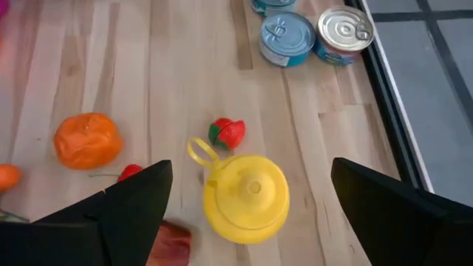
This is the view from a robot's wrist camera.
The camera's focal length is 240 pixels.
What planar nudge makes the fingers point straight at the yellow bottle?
0.5 cm to the left / 2.3 cm down

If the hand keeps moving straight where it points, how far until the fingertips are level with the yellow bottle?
About 2.1 cm

